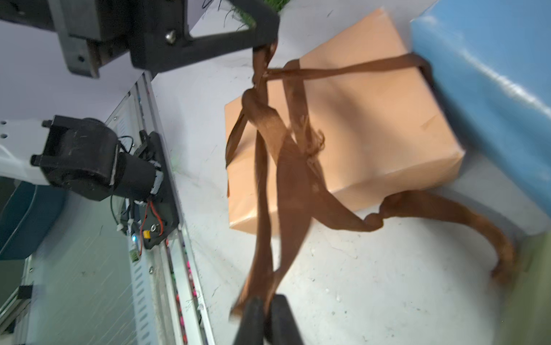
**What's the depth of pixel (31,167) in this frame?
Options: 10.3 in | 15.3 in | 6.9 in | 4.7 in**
10.3 in

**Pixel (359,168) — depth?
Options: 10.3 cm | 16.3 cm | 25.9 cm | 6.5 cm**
16.3 cm

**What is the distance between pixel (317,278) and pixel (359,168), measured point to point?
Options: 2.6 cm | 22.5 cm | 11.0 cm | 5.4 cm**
11.0 cm

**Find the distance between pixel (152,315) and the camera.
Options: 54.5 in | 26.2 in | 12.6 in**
12.6 in

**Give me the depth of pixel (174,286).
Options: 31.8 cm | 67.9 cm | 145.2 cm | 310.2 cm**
31.8 cm

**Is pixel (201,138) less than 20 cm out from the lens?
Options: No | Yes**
No

